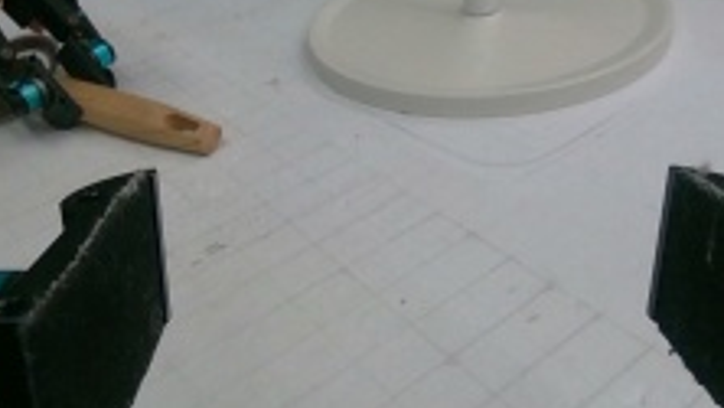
Question: From the viewpoint of this shot, is the spot at pixel (445, 168) under 44 centimetres away? Write 1 for yes and 0 for no.
Answer: 1

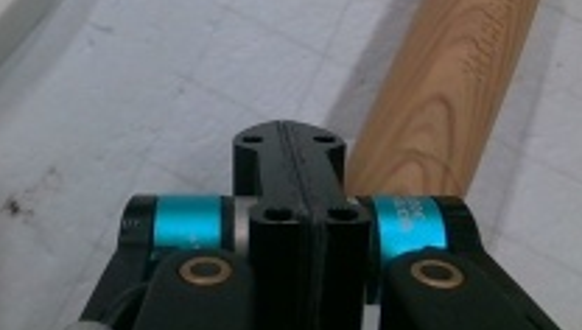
Question: From the viewpoint of this shot, is the spot at pixel (577, 54) under 9 centimetres away? Write 1 for yes and 0 for no.
Answer: 0

